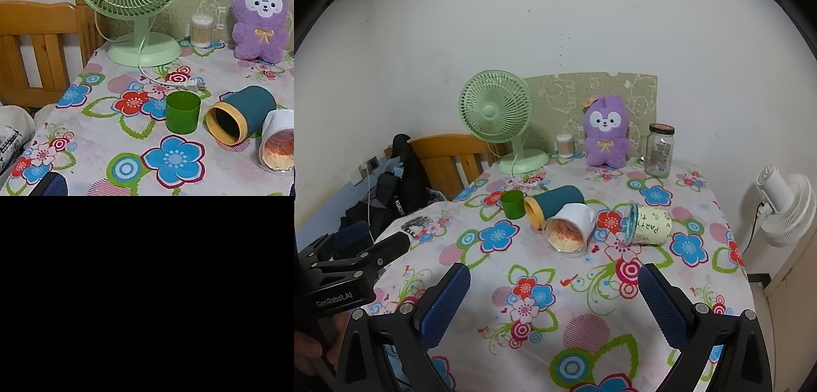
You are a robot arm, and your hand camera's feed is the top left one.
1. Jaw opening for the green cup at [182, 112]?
1.9 in
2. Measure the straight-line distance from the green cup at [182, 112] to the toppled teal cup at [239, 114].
3.1 in
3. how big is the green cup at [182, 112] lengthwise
2.7 in
